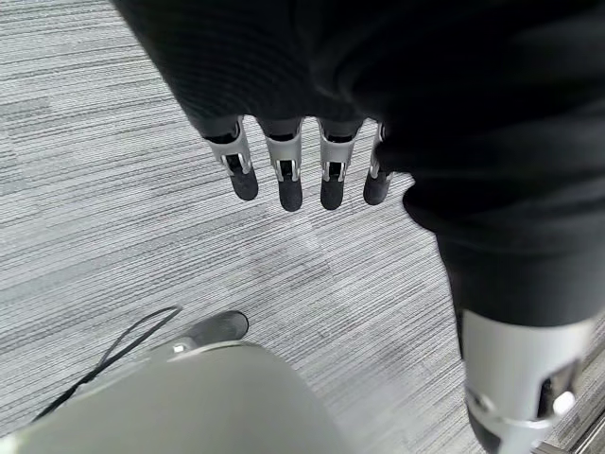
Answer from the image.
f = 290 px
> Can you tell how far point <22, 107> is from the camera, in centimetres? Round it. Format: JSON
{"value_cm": 48}
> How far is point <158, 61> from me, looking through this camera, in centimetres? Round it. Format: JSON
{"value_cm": 7}
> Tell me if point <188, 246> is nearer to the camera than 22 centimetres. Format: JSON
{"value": false}
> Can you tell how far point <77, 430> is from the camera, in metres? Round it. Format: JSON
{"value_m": 0.16}
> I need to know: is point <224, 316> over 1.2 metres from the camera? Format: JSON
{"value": false}
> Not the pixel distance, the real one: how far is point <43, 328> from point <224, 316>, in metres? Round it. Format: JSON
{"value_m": 0.27}
